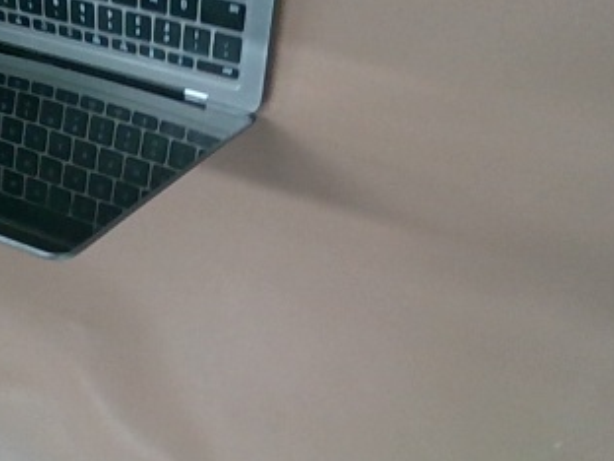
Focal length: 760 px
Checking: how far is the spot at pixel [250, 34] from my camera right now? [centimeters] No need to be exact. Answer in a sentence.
The camera depth at the spot at pixel [250, 34] is 43 centimeters.
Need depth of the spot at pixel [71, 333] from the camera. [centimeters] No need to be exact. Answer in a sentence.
The spot at pixel [71, 333] appears at a camera distance of 61 centimeters.
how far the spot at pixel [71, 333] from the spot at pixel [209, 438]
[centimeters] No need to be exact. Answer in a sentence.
The distance from the spot at pixel [71, 333] to the spot at pixel [209, 438] is 14 centimeters.
